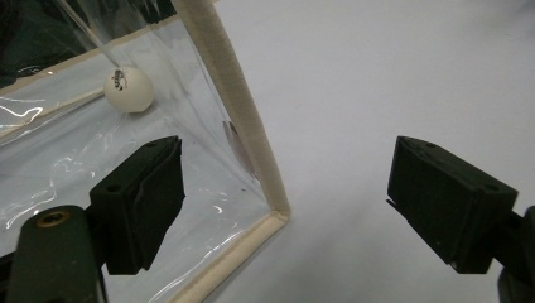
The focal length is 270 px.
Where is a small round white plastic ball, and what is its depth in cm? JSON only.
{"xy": [129, 89], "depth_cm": 22.0}
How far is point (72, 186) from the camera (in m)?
0.195
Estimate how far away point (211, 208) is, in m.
0.163
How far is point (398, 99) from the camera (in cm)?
20.8
